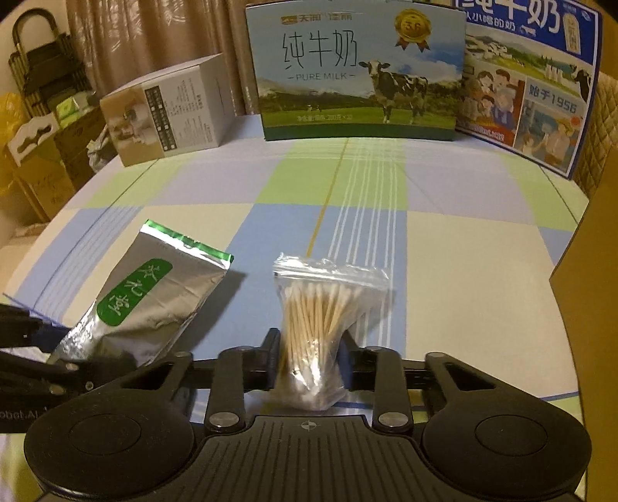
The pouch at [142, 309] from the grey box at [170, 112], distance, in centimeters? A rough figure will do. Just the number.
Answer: 33
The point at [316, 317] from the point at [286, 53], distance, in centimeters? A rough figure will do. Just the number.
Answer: 32
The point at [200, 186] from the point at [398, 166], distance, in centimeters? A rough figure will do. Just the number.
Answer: 23
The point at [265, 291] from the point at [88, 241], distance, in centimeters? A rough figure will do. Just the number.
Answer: 24
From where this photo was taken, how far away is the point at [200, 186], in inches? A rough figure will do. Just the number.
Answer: 12
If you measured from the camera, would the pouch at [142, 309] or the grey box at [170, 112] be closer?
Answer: pouch
